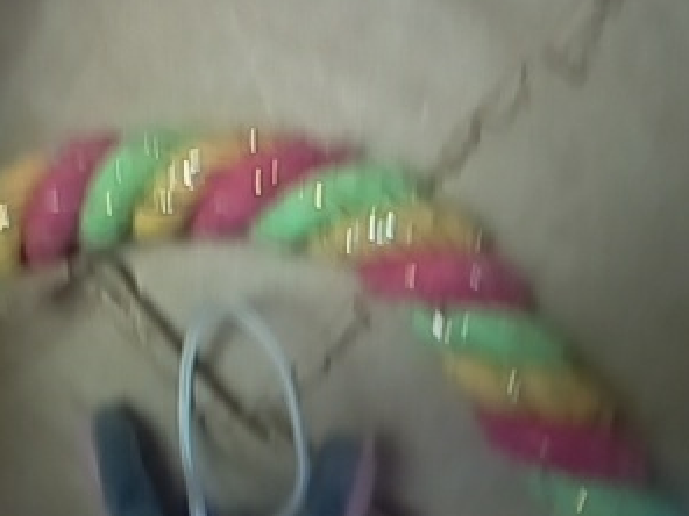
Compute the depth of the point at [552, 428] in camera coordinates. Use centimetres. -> 11.0 centimetres.
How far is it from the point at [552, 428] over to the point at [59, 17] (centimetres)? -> 10.4 centimetres.
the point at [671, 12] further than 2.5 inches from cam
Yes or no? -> Yes.
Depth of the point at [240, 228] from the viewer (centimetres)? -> 12.0 centimetres.
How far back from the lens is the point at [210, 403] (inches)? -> 5.1 inches.
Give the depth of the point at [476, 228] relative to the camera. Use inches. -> 5.0 inches.
